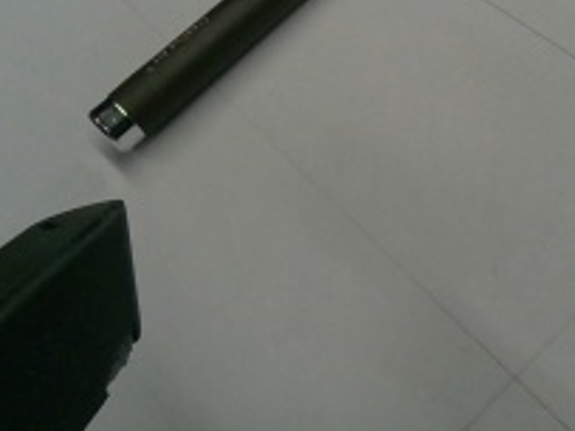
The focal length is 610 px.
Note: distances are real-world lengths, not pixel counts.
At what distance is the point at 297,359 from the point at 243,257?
3.8cm

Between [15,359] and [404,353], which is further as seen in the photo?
[404,353]

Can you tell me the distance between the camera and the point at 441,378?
169 millimetres

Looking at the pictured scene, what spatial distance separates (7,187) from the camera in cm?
24.4

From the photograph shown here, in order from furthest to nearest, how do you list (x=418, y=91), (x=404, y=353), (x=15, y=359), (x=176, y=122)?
(x=176, y=122)
(x=418, y=91)
(x=404, y=353)
(x=15, y=359)

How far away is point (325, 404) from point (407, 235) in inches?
2.18

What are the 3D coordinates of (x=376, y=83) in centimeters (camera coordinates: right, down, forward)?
(3.2, -4.7, 21.3)

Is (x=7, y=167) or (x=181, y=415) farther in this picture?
(x=7, y=167)

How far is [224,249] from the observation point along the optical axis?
0.21 metres

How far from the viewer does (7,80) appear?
0.877ft

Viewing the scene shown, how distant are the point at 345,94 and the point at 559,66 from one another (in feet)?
0.24

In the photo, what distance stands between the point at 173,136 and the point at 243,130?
2.7 cm

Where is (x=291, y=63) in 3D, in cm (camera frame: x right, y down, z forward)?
(0.2, -5.7, 22.8)

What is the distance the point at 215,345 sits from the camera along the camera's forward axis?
19.4 cm

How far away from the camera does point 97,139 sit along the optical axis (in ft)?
0.79

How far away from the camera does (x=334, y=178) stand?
0.669 ft

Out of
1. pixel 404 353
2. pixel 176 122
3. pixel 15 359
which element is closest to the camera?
pixel 15 359

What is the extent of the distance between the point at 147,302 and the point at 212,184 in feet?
0.14

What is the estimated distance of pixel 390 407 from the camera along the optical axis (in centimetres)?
17.1

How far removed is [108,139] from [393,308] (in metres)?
0.13

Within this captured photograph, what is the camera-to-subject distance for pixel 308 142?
0.21 m

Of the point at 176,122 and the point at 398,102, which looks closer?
the point at 398,102

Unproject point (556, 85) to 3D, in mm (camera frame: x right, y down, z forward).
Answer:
(89, -43, 191)
